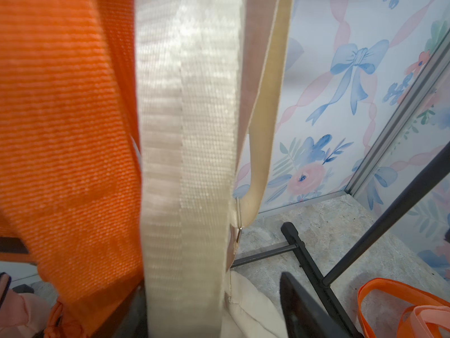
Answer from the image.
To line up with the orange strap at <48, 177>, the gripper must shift left.
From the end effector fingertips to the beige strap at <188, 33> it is 9.6 centimeters.
